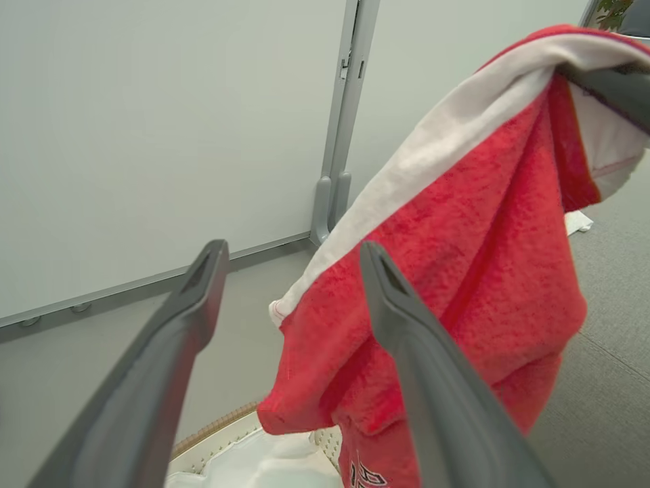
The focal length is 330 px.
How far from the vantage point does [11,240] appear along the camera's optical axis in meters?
0.468

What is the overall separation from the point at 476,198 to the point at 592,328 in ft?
1.151

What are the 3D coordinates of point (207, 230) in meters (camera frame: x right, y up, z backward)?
(-0.256, 0.030, -0.696)

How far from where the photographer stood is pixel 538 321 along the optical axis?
145 mm

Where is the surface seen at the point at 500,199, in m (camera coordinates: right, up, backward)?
(0.073, 0.019, -0.145)

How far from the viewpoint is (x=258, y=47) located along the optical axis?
57.5cm

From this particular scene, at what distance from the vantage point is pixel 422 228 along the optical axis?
14.6 cm

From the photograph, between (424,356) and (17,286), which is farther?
(17,286)

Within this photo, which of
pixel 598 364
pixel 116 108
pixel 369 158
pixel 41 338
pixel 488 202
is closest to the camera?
pixel 488 202

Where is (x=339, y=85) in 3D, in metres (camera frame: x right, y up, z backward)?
(0.031, 0.345, -0.726)

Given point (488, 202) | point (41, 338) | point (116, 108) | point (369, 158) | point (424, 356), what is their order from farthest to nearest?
point (369, 158)
point (41, 338)
point (116, 108)
point (488, 202)
point (424, 356)

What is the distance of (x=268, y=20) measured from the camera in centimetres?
56.1

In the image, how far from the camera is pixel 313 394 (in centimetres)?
16.7

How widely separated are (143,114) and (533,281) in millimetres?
577

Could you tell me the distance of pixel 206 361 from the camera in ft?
2.014

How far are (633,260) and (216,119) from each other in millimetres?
668

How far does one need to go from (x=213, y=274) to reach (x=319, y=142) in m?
0.718

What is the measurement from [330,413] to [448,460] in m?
0.134

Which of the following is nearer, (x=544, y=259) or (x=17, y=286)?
(x=544, y=259)

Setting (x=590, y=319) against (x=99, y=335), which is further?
(x=99, y=335)

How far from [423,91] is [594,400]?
767mm

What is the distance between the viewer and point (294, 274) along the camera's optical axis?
86.7 centimetres

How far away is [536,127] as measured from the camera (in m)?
0.141
